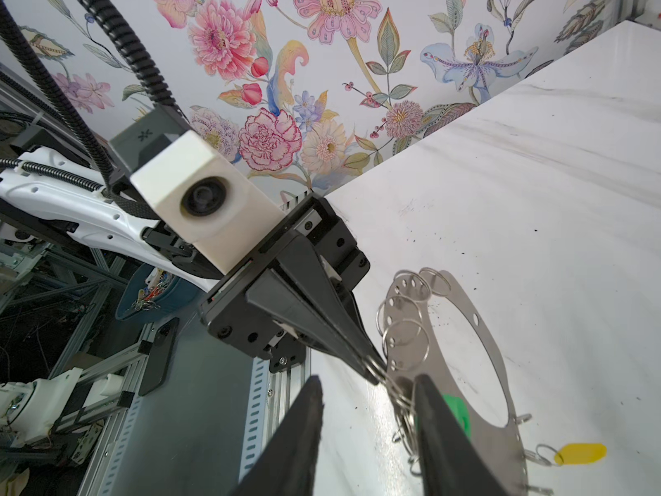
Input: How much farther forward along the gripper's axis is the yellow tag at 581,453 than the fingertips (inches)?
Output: about 3.1 inches
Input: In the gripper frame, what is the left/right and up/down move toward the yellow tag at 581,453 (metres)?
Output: 0.200 metres to the right, then 0.195 metres down
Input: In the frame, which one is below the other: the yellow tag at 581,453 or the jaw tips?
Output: the yellow tag at 581,453
